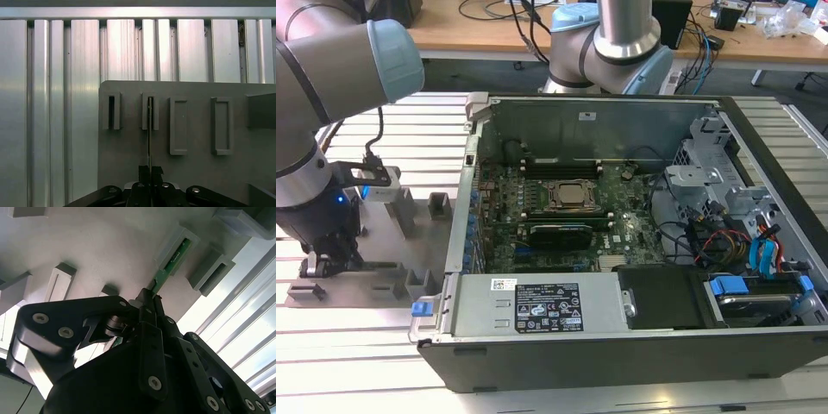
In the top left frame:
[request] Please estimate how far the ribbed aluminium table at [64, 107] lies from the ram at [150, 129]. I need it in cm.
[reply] 9.7 cm
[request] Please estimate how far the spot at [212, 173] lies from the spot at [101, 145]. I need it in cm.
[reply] 12.1 cm
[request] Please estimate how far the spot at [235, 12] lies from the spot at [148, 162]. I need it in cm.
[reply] 19.6 cm
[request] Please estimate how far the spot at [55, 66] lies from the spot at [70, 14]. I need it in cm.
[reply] 6.1 cm
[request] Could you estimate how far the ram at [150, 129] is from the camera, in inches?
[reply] 6.4 in
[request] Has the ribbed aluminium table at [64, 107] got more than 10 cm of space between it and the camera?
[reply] Yes
